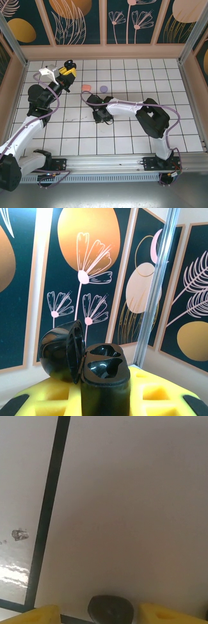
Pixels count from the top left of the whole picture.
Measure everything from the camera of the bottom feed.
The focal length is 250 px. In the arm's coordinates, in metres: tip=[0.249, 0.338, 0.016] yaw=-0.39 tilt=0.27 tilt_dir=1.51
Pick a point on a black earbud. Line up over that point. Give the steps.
Black earbud: at (110, 623)
Spot straight below the gripper: (98, 616)
Error right in the image ≈ 0.004 m
Error up in the image ≈ 0.001 m
Image right, in the arm's axes = (cos(yaw), sin(yaw)) = (cos(-0.39), sin(-0.39)) = (0.925, -0.380)
Image up, in the arm's axes = (-sin(yaw), cos(yaw)) = (0.380, 0.925)
Move = error right × image right + error up × image up = 0.004 × (0.925, -0.380) + 0.001 × (0.380, 0.925) = (0.004, -0.001) m
New position = tip + move = (0.249, 0.338) + (0.004, -0.001) = (0.253, 0.337) m
Length of the move = √(0.004² + (-0.001)²) = 0.004 m
Lined up before the move (within 0.02 m)? 0.004 < 0.02, so yes
